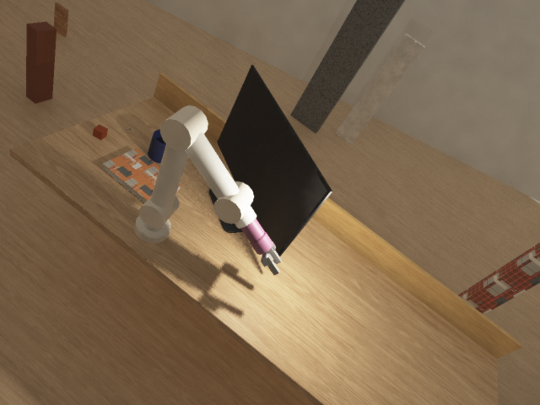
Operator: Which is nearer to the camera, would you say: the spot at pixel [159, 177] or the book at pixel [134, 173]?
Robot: spot at pixel [159, 177]
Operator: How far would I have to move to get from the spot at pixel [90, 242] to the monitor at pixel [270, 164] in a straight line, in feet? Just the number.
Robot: 3
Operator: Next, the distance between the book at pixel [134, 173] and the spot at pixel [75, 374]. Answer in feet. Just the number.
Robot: 3
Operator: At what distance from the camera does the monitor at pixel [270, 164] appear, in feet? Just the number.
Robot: 4
